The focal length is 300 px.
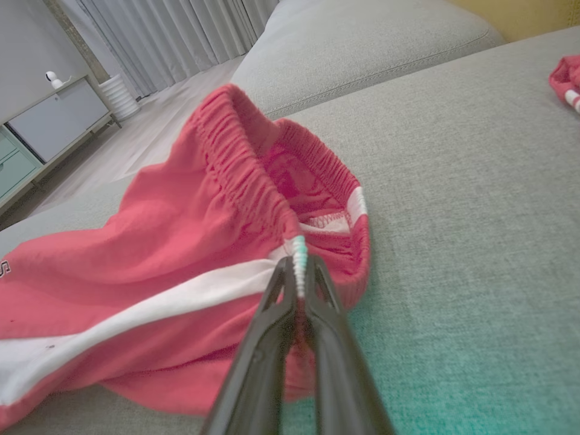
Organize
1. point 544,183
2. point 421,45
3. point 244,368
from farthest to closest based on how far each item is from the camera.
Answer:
point 421,45 > point 544,183 > point 244,368

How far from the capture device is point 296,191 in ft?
0.52

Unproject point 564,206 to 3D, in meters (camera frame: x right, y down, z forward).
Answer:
(0.123, -0.005, 0.127)

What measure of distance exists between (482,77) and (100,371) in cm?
32.9

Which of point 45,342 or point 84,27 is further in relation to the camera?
point 84,27

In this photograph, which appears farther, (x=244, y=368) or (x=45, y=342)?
(x=45, y=342)

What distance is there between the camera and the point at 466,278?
12.0 centimetres

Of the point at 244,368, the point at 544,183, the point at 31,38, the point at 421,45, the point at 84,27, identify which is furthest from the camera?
the point at 84,27

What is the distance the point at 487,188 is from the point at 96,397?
22.9 cm

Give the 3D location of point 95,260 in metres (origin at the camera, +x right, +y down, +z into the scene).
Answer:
(-0.100, 0.022, 0.153)

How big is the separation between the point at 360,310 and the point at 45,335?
0.17 meters

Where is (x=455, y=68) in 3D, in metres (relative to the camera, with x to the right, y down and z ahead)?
(0.160, -0.144, 0.291)

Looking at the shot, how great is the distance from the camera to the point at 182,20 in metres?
3.22

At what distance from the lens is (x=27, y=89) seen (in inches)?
94.08

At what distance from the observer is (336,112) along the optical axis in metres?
0.30

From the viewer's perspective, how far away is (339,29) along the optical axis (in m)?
0.63

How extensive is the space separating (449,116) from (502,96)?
41 mm

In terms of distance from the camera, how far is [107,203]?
0.34 m

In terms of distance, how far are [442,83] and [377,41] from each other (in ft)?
0.98

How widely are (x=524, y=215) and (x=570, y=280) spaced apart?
0.04 meters

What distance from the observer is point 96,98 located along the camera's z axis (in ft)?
8.70

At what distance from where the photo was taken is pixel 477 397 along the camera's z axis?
9.1 cm
